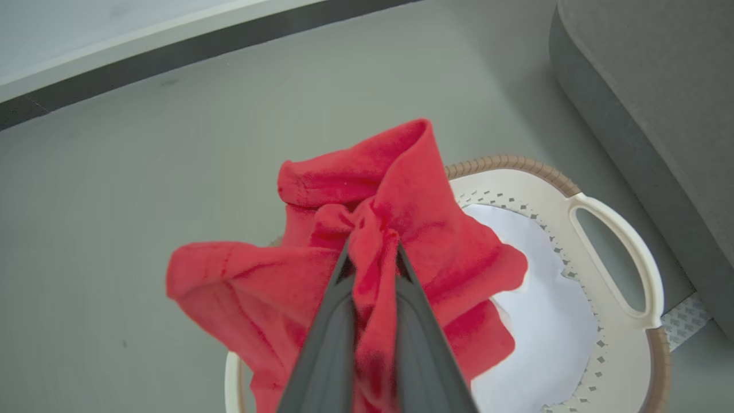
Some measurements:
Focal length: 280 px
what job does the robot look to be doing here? It looks like it's moving a piece of laundry into or out of a basket.
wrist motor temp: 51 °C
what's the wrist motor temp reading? 51 °C
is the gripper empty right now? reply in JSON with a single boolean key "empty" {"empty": false}
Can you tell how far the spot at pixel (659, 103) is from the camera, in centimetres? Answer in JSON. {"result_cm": 27.0}
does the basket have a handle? Yes, there's a handle visible on its right side.
